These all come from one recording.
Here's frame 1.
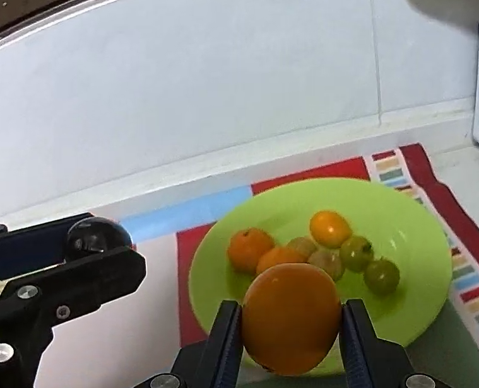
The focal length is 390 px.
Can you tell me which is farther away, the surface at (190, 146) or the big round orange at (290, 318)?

the surface at (190, 146)

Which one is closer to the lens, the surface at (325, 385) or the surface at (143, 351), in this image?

the surface at (325, 385)

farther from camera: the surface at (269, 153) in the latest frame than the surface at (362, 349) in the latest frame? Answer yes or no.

yes

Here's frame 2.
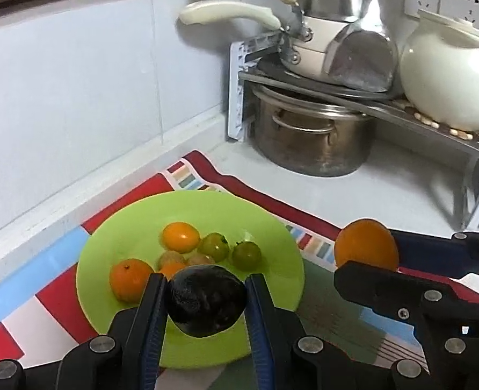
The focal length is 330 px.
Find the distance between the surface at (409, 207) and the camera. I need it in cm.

about 42.7 cm

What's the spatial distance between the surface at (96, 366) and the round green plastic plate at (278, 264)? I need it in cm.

about 26.7 cm

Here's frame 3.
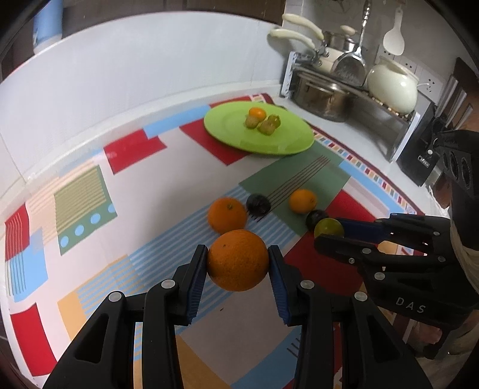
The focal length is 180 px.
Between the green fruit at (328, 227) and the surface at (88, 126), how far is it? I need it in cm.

about 38.9 cm

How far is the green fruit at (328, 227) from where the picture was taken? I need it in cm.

about 14.5 cm

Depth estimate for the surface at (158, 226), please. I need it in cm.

about 19.8 cm

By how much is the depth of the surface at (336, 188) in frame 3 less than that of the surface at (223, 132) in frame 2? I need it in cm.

25.8 cm

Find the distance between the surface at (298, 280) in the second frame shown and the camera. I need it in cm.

about 30.0 cm

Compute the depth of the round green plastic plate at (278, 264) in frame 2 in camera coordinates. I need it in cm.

about 32.1 cm

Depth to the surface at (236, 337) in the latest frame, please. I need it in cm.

about 13.3 cm

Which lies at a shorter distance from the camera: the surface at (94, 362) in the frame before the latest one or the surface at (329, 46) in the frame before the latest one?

the surface at (94, 362) in the frame before the latest one

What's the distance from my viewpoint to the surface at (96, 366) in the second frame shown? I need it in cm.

about 6.6 cm

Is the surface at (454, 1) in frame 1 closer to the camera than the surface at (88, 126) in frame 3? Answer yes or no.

no

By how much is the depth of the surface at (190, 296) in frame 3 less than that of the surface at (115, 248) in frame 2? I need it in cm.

25.0 cm

